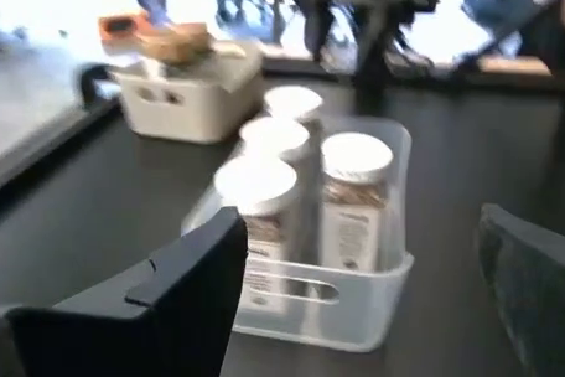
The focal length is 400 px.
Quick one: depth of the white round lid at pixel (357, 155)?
Estimated at 11 inches.
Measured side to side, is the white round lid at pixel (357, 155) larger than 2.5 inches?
No
